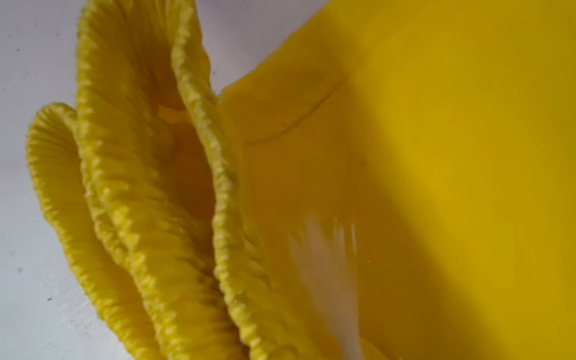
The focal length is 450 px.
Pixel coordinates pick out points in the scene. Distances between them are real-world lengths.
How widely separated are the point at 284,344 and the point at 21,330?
0.677 feet

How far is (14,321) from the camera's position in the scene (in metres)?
0.23

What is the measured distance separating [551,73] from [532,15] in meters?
0.03

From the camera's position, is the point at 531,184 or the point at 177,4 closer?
the point at 177,4

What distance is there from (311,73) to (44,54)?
193 millimetres

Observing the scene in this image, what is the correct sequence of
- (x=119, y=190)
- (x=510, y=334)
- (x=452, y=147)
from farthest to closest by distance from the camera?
1. (x=452, y=147)
2. (x=510, y=334)
3. (x=119, y=190)

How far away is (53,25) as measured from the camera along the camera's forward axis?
1.054 ft

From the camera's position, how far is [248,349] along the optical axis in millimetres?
91

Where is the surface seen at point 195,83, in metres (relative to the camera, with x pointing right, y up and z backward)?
(-0.023, 0.021, -0.116)

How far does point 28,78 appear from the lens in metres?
0.31

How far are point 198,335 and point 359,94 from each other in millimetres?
151

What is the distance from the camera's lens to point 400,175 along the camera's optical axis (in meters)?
0.19

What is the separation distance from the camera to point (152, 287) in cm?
9.4

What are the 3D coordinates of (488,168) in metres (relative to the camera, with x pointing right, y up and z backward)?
(0.079, 0.003, -0.182)

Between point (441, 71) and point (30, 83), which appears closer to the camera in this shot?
point (441, 71)

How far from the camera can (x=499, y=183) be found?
0.587 ft

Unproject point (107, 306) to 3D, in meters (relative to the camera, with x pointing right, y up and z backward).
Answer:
(-0.045, -0.029, -0.108)

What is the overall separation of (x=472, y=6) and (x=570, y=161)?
7.9 cm

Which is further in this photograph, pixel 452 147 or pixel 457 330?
pixel 452 147

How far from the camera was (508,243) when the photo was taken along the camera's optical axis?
169 millimetres

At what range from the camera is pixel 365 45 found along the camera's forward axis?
224mm

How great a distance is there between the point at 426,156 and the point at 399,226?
0.098 feet

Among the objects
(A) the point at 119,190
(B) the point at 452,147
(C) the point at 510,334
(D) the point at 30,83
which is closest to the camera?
(A) the point at 119,190
